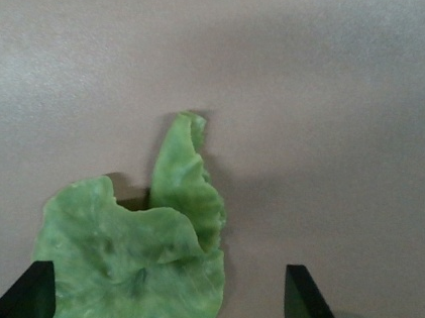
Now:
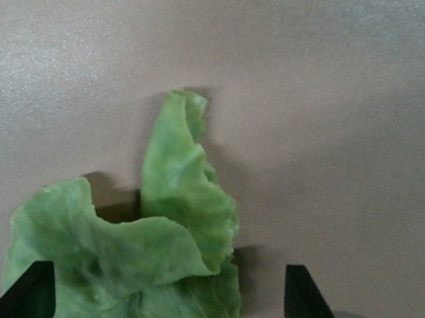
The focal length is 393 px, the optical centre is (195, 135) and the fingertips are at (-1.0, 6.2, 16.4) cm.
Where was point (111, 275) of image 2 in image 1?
[124, 254]
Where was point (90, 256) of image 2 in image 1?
[106, 240]
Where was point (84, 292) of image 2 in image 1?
[99, 269]
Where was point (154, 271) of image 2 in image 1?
[160, 251]
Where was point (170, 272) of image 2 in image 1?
[172, 252]
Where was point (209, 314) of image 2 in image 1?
[199, 289]
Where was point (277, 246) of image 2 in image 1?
[255, 237]
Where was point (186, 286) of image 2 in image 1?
[182, 265]
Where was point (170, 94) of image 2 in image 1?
[179, 115]
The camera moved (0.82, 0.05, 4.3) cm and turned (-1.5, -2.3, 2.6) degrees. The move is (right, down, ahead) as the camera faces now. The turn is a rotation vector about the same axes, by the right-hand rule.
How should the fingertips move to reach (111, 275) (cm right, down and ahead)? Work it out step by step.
Match in image 1: (124, 254)
Lens distortion: small
Corrected for the turn = (124, 254) rotated by (1.5, 2.3, -2.6) degrees = (146, 245)
Disparity in x = 146 - 111 = 35 px
Pixels from centre = 146 - 195 = -49 px
Depth = (focal length * move right - pixels from centre * move ahead) / disparity = (393 * 0.82 - (-49) * 4.3) / 35 = (322.26 - (-210.7)) / 35 = 532.96 / 35 = 15.2 cm
Right of the camera = (x - centre x) * depth / focal length = (111 - 195) * 15.2 / 393 = -3.2 cm
Down from the camera = (y - centre y) * depth / focal length = (275 - 135) * 15.2 / 393 = 5.4 cm
From the fingertips = (right, down, depth) - fingertips = (-3.2, 5.4, 15.2) - (-1.0, 6.2, 16.4) = (-2.2, -0.8, -1.2) cm
Is that point where the fingertips would close? maybe
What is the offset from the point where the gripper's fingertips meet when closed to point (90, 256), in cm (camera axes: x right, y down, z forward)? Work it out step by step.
Match in image 1: (106, 240)
Lens distortion: small
Corrected for the turn = (106, 240) rotated by (1.5, 2.3, -2.6) degrees = (128, 232)
Disparity in x = 128 - 90 = 38 px
Pixels from centre = 128 - 195 = -67 px
Depth = (focal length * move right - pixels from centre * move ahead) / disparity = (393 * 0.82 - (-67) * 4.3) / 38 = (322.26 - (-288.1)) / 38 = 610.36 / 38 = 16.1 cm
Right of the camera = (x - centre x) * depth / focal length = (90 - 195) * 16.1 / 393 = -4.3 cm
Down from the camera = (y - centre y) * depth / focal length = (256 - 135) * 16.1 / 393 = 5.0 cm
From the fingertips = (right, down, depth) - fingertips = (-4.3, 5.0, 16.1) - (-1.0, 6.2, 16.4) = (-3.3, -1.2, -0.3) cm
Is that point where the fingertips would close? maybe
